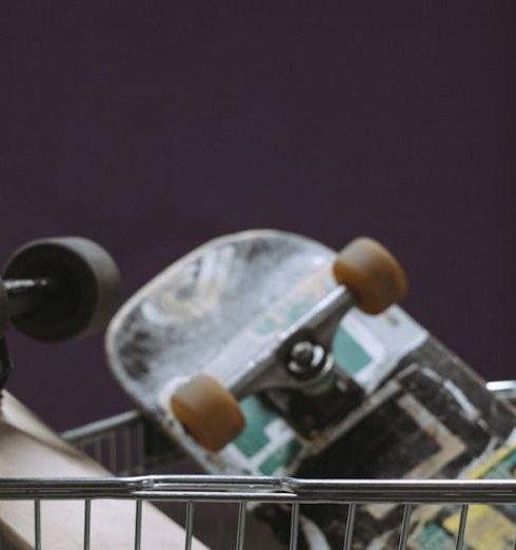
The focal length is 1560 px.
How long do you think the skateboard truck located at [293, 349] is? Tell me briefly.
Roughly 18.9cm.
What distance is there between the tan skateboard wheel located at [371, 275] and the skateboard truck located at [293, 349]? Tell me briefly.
Around 7.6cm.
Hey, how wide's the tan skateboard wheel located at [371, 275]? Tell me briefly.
Around 5.3cm across.
